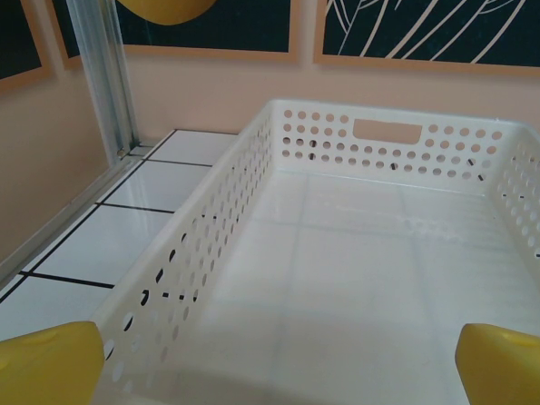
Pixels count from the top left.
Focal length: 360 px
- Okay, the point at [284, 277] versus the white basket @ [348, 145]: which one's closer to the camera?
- The point at [284, 277]
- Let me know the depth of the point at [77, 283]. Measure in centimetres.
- 27 centimetres
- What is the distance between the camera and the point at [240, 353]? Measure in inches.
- 9 inches
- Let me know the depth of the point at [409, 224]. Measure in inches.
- 13 inches
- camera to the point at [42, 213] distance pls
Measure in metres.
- 0.38 metres
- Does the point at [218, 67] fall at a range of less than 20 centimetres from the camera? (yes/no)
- No
